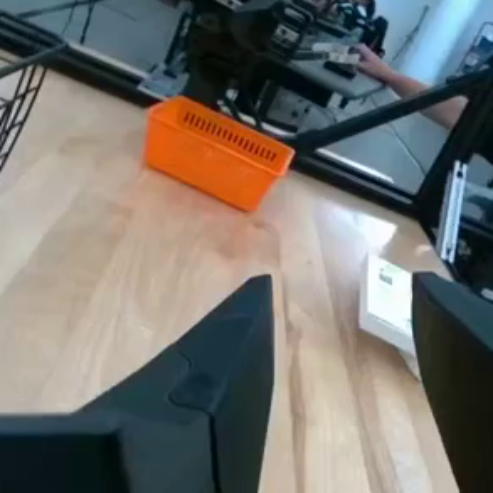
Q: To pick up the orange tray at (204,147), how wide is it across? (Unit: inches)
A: 5.3 in
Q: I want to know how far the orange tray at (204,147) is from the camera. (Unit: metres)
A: 0.544 m
